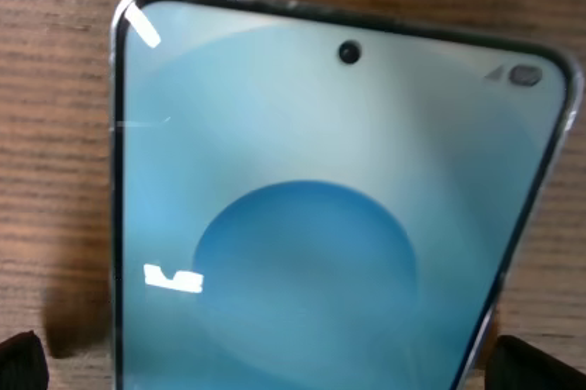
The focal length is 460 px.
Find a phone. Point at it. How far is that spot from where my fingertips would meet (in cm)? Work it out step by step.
Where the fingertips would meet: at (268, 358), depth: about 9.5 cm
Phone: at (338, 138), depth: about 7.9 cm
Forward = object depth - fingertip depth = 7.9 - 9.5 = -1.6 cm
Right of the fingertips: about 1.2 cm
Down from the fingertips: about -4.4 cm
Total distance = sqrt(forward^2 + right^2 + down^2) = sqrt((-1.6)^2 + 1.2^2 + (-4.4)^2) = 4.8 cm
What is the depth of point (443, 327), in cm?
9.5
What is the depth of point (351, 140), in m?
0.08
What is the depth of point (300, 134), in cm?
7.9
